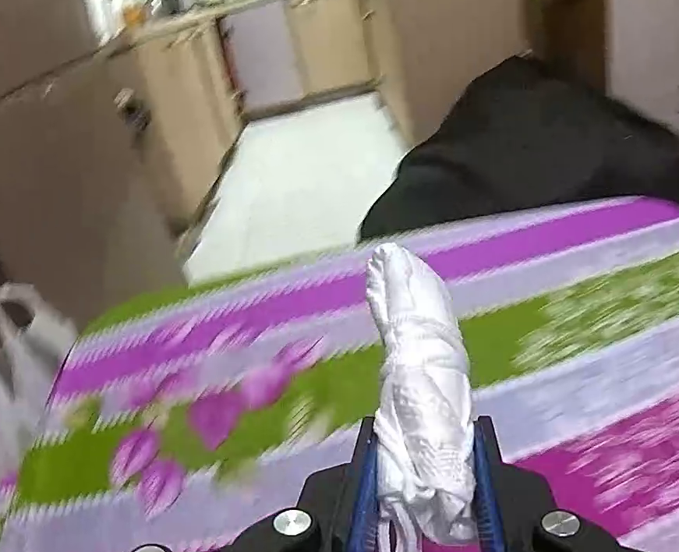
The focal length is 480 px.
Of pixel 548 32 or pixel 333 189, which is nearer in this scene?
pixel 548 32

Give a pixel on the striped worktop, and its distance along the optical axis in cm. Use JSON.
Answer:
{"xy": [663, 371], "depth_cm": 20.7}

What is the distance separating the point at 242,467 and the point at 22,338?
0.546m

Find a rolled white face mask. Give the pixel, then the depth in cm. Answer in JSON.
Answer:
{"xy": [421, 394], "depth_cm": 11.1}

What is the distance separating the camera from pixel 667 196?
2.737ft

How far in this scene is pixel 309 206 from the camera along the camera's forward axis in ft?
5.638

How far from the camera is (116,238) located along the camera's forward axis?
1012 millimetres

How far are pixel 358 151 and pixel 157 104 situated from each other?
0.911 metres

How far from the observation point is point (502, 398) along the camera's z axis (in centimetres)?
22.5

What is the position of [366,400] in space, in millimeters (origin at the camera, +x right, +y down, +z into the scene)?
(13, 65, 247)

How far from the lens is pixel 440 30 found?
1280 millimetres

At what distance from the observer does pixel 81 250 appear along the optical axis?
0.865m

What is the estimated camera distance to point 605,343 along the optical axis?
0.234 meters

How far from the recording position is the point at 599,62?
42.58 inches

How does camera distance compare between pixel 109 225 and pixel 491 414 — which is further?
pixel 109 225

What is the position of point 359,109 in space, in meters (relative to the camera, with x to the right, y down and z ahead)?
(0.091, -0.946, 2.612)

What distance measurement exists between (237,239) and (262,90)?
152.5cm

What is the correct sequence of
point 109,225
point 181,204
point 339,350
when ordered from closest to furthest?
point 339,350
point 109,225
point 181,204

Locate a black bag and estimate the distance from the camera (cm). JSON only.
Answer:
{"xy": [538, 145], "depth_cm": 97.4}

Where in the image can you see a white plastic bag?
(0, 371)

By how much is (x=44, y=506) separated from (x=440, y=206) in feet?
3.226
